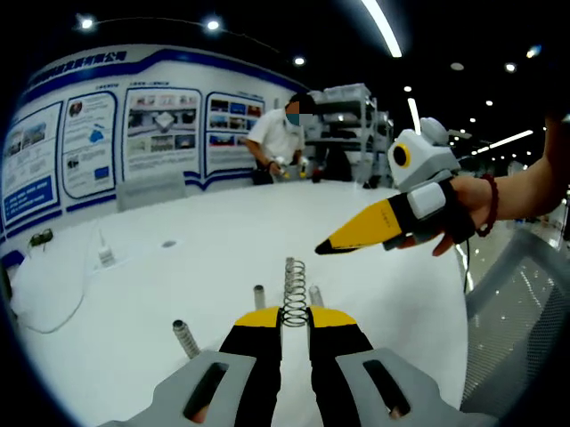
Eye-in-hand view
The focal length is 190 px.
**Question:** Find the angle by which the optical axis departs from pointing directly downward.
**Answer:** 74°.

